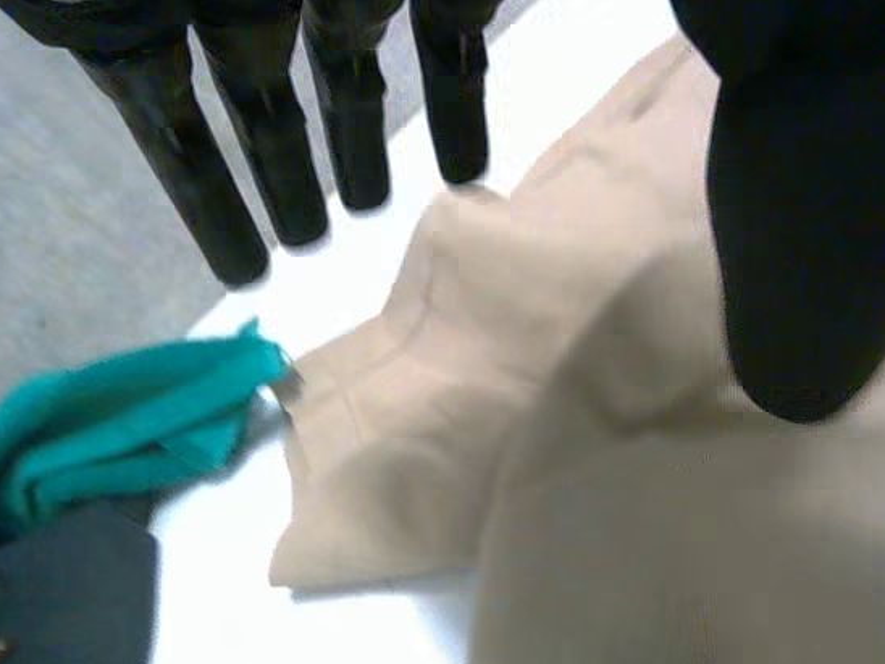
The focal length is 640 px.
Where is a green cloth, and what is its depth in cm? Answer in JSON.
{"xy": [144, 420], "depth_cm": 34.2}
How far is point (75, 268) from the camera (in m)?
0.60
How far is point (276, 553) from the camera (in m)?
0.27
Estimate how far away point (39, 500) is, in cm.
36.3
